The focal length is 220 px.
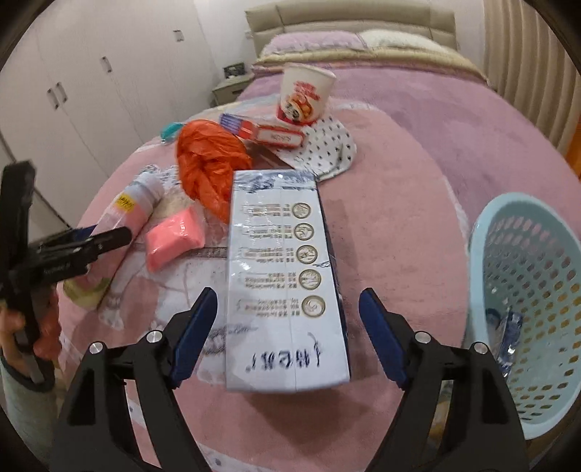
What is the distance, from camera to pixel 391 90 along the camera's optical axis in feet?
2.464

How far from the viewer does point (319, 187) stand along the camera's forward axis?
0.190m

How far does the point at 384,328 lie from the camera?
3.16 inches

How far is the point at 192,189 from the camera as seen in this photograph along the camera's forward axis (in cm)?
19.2

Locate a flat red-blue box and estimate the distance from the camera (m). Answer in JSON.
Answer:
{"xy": [265, 132], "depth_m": 0.185}

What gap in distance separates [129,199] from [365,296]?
0.239 m

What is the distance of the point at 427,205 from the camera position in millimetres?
155

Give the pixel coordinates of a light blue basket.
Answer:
(530, 291)

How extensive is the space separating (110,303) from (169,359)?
188 millimetres

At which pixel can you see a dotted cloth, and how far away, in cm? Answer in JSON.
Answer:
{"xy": [327, 152], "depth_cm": 19.9}

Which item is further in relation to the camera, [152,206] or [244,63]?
[244,63]

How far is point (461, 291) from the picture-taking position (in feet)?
0.386

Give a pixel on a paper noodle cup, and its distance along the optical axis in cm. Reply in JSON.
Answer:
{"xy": [305, 94], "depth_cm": 19.6}

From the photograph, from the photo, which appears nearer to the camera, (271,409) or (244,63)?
(271,409)

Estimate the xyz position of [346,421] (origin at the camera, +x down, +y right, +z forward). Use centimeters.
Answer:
(10.9, 3.3, 9.5)

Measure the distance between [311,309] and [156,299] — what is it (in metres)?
0.144

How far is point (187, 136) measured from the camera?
0.611ft

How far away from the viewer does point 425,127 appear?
1.764ft

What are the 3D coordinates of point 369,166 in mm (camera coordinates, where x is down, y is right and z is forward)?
(-64, 73, 191)

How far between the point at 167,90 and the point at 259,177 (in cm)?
168.5

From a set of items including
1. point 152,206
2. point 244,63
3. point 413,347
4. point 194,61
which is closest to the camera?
point 413,347
